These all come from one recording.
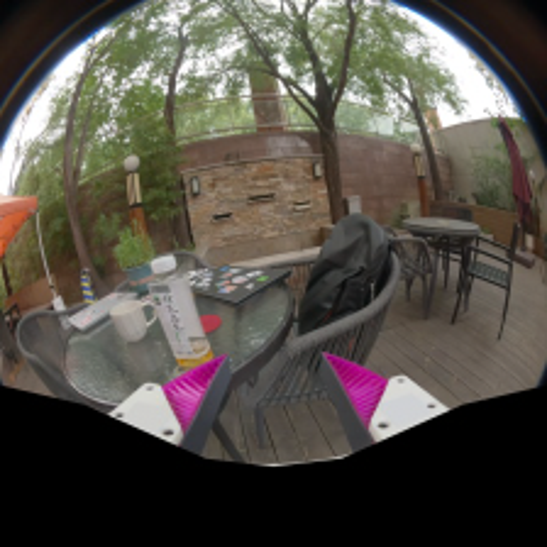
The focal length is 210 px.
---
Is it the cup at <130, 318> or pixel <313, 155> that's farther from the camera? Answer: Pixel <313, 155>.
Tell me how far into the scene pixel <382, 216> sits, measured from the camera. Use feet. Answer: ~13.9 feet.
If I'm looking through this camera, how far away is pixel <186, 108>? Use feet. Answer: ~8.8 feet.
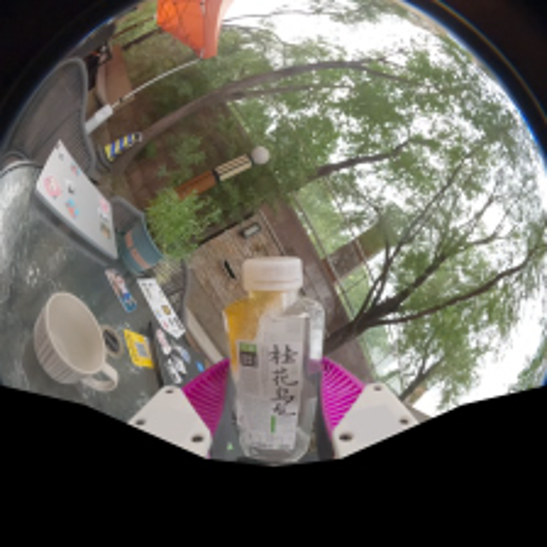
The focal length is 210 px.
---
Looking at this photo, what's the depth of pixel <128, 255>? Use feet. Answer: ~1.5 feet.
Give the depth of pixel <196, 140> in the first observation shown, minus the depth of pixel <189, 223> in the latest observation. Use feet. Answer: 7.9 feet.
